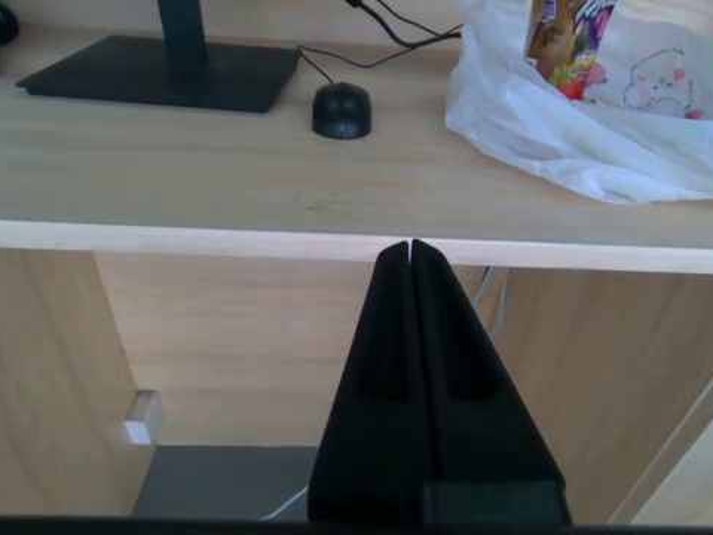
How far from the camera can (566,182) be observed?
1.095ft

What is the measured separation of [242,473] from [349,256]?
3.185 ft

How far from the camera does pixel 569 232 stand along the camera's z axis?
0.294m

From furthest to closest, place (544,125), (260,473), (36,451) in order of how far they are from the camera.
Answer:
(260,473), (36,451), (544,125)

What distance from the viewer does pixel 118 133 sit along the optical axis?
0.382 m

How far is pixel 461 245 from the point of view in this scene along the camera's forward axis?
0.286m

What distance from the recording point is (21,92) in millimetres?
439

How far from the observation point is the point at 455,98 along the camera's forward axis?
397mm

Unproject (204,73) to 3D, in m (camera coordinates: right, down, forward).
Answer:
(-0.150, -0.190, 0.479)

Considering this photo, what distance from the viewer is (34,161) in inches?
13.28

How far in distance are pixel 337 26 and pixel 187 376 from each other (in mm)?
739

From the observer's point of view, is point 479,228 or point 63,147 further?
point 63,147

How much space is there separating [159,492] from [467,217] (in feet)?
3.442

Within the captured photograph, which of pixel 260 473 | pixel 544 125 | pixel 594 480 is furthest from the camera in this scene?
pixel 260 473

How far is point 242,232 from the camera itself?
0.920 feet

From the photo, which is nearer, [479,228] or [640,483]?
[479,228]

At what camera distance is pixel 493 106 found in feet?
1.178

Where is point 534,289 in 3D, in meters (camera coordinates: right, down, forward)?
(0.261, 0.033, 0.699)

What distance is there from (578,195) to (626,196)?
3.2cm

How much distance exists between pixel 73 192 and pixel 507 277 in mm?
639

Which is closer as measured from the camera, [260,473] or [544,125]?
[544,125]

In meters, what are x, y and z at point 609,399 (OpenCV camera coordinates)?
(0.281, 0.146, 0.518)

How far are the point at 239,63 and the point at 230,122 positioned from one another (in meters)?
0.140
